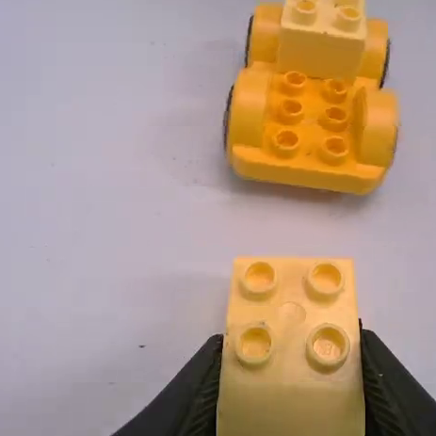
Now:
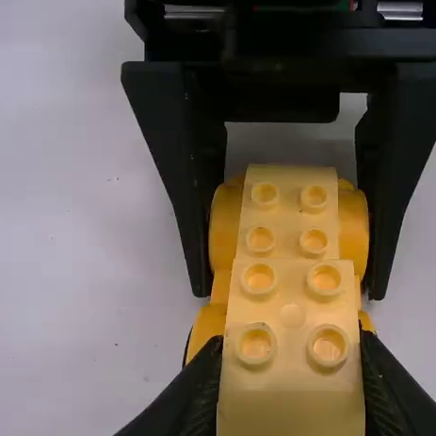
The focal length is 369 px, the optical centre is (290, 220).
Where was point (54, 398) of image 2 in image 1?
[105, 192]
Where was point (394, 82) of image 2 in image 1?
moved
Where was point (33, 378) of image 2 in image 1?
[84, 176]
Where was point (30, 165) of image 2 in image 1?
[69, 25]
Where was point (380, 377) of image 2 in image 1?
on the gripper
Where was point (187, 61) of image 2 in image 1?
out of view
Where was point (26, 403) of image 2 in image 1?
[79, 194]
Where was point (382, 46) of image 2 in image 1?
out of view
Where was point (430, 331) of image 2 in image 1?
out of view
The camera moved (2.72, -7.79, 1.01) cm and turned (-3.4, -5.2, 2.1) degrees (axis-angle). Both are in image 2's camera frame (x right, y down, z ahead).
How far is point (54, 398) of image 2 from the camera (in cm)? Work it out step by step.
Match in image 1: (105, 192)
Lens distortion: small
Without the rotation = (105, 192) rotated by (3.4, 5.2, -2.1) degrees = (143, 177)
Parallax in y = 177 - 398 = -221 px
Pixels from centre = 177 - 220 = -43 px
Depth = (focal length × move down - pixels from centre × move ahead) / parallax = (369 × (-7.79) - (-43) × 1.01) / (-221) = (-2874.51 - (-43.43)) / (-221) = -2831.08 / (-221) = 12.8 cm
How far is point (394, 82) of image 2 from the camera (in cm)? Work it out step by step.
Match in image 1: it moved, so can't triangulate
Depth by eye ≈ 10.8 cm
